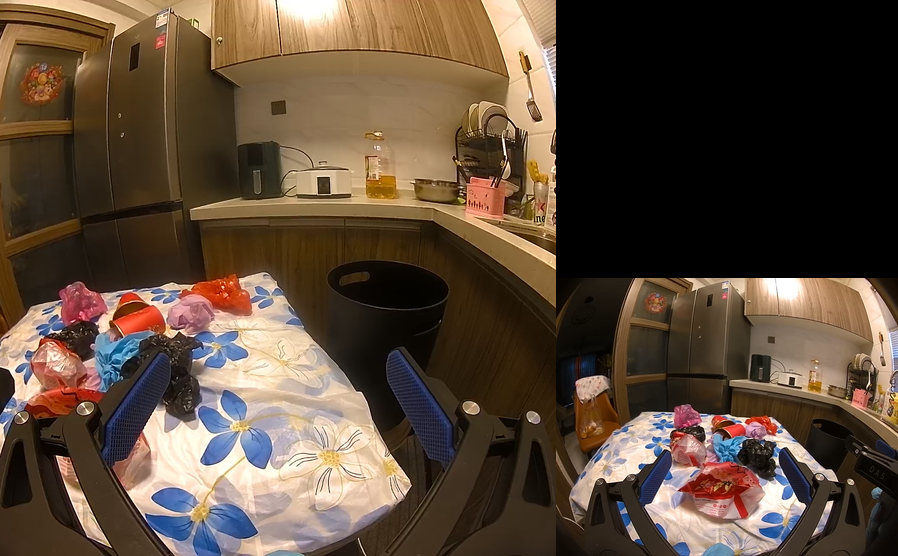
Q1. how far away is the spot at pixel x=801, y=361 from the camera in this shot
In mm, please.
A1. 1275

Q2. Compared with the blue bag located at x=727, y=449, is the red-and-white printed bag located at x=725, y=491 closer to the camera?
A2. Yes

Q3. Checking: how far is the blue-flower cloth located at x=620, y=449 from my camera right now? In mm, please.
A3. 288

Q4. Depth to the tall fridge located at x=703, y=348, please. In mm, please.
A4. 1028

Q5. Compare the depth of the spot at pixel x=757, y=411 and the spot at pixel x=741, y=467. Which is farther?
A5. spot at pixel x=757, y=411

